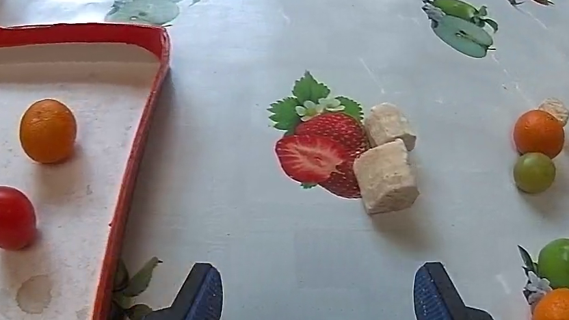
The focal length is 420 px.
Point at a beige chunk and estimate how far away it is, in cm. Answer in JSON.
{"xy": [385, 172], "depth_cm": 20.7}
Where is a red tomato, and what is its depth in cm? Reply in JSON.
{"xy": [5, 212], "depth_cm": 15.5}
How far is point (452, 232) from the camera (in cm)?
22.0
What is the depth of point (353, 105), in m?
0.266
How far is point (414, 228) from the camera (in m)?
0.219
